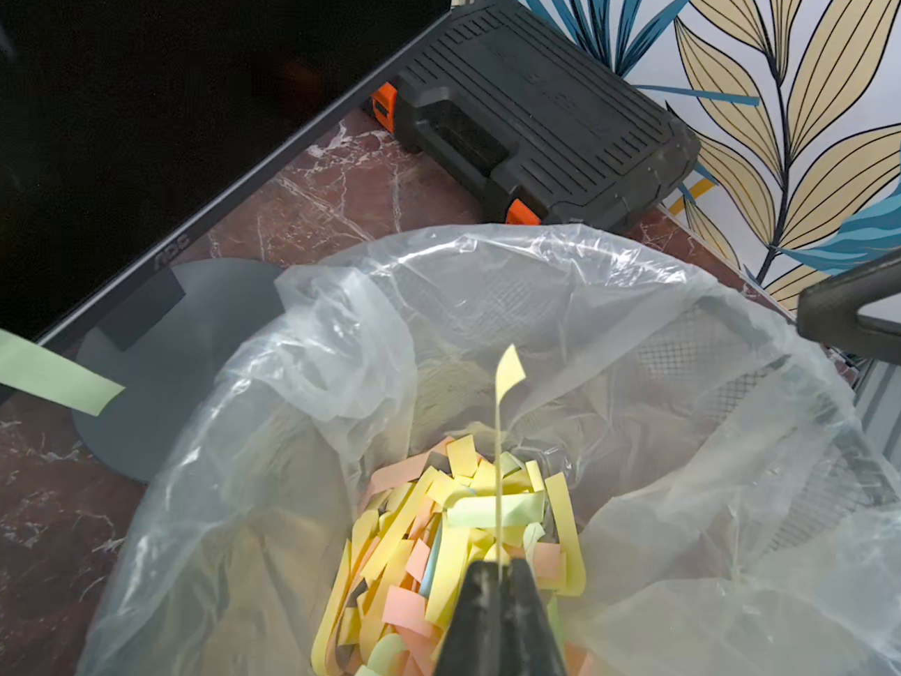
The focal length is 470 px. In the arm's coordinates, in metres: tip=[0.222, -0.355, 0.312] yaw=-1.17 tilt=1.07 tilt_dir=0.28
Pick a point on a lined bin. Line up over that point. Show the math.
Lined bin: at (551, 244)
Going straight down, the gripper lands at: (412, 624)
Error right in the picture ≈ 0.028 m
Error up in the picture ≈ 0.111 m
Picture right, in the arm's axes = (cos(yaw), sin(yaw)) = (cos(-1.17), sin(-1.17)) = (0.390, -0.921)
Picture up, in the arm's axes = (-sin(yaw), cos(yaw)) = (0.921, 0.390)
Move = error right × picture right + error up × picture up = 0.028 × (0.390, -0.921) + 0.111 × (0.921, 0.390) = (0.113, 0.018) m
Goal = tip + move = (0.222, -0.355) + (0.113, 0.018) = (0.335, -0.337) m
Length of the move = √(0.113² + 0.018²) = 0.114 m
Lined up before the move (within 0.02 m)? 0.114 ≥ 0.02, so no
